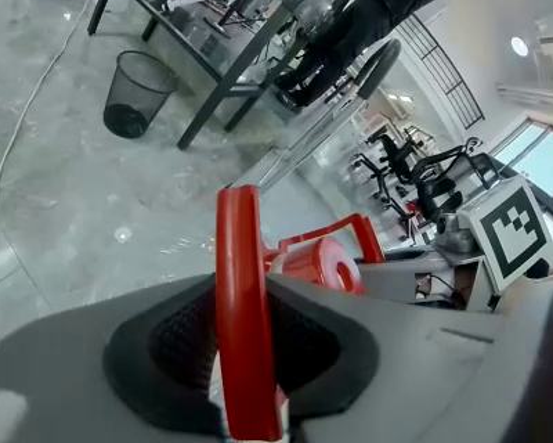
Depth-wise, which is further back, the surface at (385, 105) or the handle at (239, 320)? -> surface at (385, 105)
